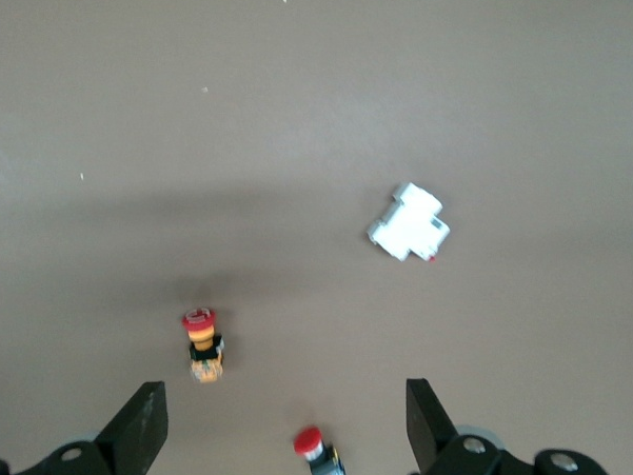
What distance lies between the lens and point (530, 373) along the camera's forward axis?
1.731 feet

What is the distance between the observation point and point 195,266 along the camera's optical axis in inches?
18.71

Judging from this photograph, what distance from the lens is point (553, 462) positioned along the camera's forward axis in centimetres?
9.5

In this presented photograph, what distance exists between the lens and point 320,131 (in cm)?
45.9

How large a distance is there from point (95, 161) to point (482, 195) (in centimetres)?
44.5

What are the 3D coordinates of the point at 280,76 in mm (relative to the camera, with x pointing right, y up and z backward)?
(-39, 177, -446)

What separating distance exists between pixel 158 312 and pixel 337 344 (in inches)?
8.63

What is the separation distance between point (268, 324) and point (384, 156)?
0.243 m

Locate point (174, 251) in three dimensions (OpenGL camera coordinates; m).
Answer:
(-0.165, -0.016, -0.471)

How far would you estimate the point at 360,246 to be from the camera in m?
0.484

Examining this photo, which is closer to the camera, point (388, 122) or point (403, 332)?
point (388, 122)

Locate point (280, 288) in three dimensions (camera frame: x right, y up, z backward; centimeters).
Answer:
(-4.3, -6.0, -48.6)

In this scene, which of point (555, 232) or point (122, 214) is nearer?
point (122, 214)

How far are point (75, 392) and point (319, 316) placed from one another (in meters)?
0.313

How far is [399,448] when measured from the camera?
0.534 m

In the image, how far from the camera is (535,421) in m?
0.541

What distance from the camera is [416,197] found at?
443 mm

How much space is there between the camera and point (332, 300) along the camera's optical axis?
49.3cm

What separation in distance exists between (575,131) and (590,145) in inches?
1.03

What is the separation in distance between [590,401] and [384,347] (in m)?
0.293
